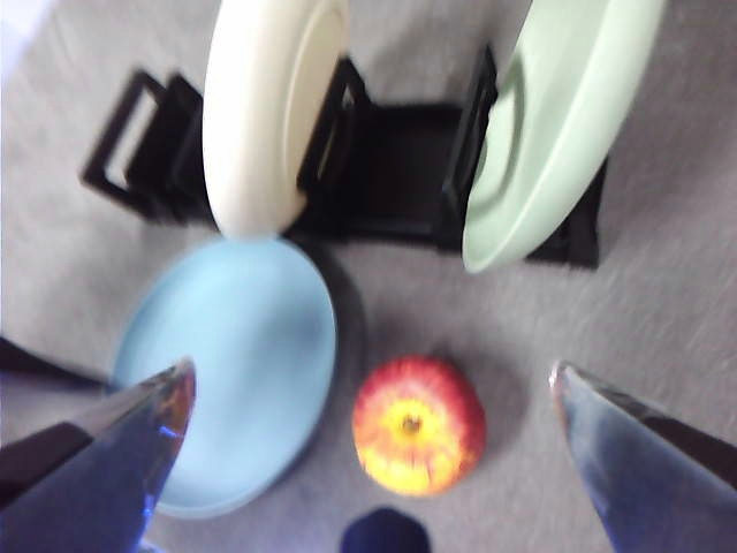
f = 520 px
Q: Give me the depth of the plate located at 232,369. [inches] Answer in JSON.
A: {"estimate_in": 15.2}
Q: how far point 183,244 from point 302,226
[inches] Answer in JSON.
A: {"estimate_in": 5.4}
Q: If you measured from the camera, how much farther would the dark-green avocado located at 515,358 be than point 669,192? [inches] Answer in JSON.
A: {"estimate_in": null}
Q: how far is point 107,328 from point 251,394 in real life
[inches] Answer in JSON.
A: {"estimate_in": 7.0}
